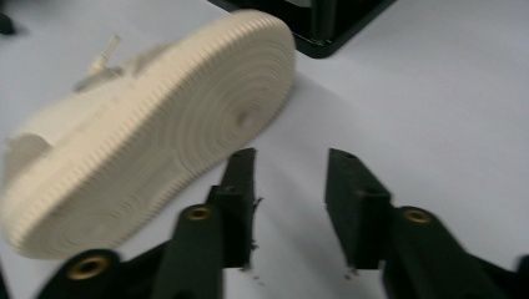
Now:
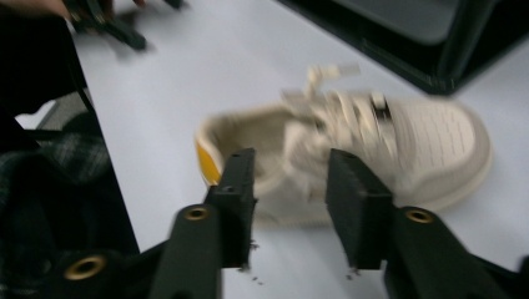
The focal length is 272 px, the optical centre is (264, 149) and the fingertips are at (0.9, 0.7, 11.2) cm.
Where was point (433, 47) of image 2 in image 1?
[308, 12]
